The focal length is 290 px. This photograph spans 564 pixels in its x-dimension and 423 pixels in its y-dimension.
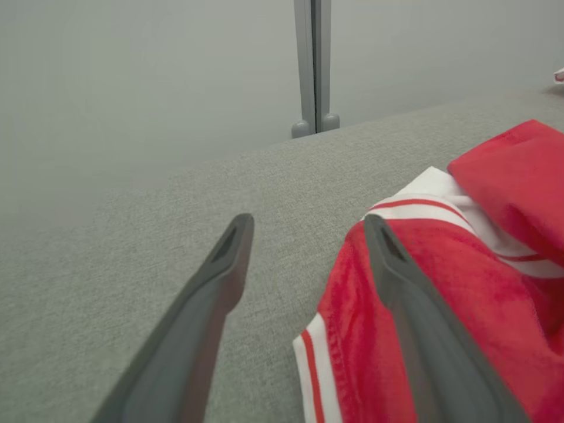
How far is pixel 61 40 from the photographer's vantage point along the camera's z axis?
1.349ft

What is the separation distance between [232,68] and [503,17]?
58.4 cm

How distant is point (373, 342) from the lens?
116 millimetres

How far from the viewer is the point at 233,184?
0.25m

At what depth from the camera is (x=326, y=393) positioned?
0.357 feet

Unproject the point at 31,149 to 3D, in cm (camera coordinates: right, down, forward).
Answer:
(-40.2, -10.0, 49.3)

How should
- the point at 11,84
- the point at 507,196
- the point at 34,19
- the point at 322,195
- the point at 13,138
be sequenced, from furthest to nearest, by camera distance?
the point at 13,138 → the point at 11,84 → the point at 34,19 → the point at 322,195 → the point at 507,196

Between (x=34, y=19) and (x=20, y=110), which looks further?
(x=20, y=110)

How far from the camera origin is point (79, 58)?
0.43 meters

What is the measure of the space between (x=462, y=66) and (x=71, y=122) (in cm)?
77.1

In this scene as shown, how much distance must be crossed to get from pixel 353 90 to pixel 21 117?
563 mm

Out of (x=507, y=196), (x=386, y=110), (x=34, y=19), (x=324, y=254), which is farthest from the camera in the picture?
(x=386, y=110)

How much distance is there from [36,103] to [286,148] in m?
0.41

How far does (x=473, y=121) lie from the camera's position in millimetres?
284

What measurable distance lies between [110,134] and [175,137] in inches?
3.96

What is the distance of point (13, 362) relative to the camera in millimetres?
158

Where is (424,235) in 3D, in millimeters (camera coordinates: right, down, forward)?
(68, 12, 131)

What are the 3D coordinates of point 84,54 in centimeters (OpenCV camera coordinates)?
(-28.3, -22.6, 42.8)

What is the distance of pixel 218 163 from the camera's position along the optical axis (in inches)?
11.53

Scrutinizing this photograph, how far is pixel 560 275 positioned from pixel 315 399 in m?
0.12

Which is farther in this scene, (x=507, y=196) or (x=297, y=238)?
(x=297, y=238)

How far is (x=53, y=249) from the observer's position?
22.3 centimetres

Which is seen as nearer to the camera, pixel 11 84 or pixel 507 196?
pixel 507 196
